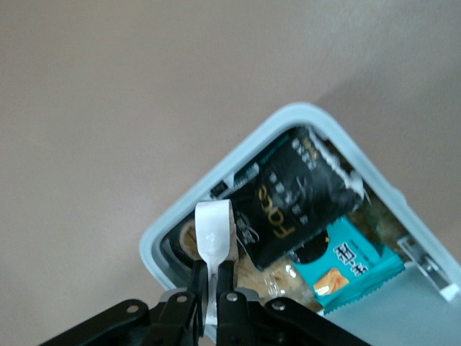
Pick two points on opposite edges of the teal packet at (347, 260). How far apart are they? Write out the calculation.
True size ≈ 4.9 cm
Endpoints: (309, 285), (374, 243)
Apparent size = √((374 − 309)² + (285 − 243)²) = 77 px
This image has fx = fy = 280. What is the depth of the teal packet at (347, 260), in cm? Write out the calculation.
Distance from the camera = focal length × true size / apparent size = 280 × 4.9 / 77 = 17.8 cm
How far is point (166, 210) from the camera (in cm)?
31.8
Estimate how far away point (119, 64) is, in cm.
30.0
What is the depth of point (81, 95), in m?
0.318
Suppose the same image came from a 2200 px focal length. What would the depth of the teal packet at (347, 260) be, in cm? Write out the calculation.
Distance from the camera = focal length × true size / apparent size = 2200 × 4.9 / 77 = 140.0 cm
